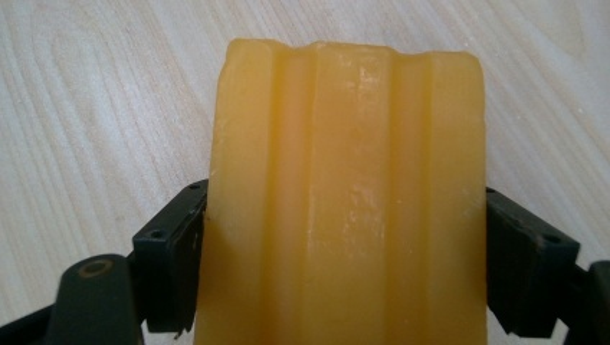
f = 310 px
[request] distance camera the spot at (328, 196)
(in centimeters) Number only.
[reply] 7.6
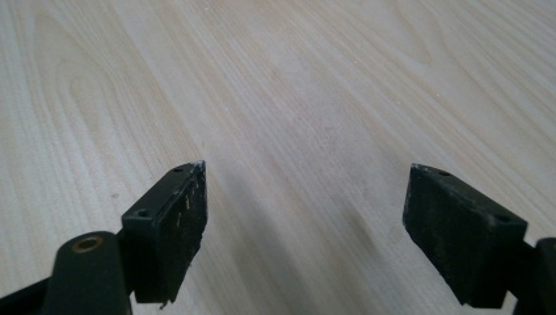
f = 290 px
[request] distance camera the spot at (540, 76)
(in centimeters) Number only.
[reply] 16.0
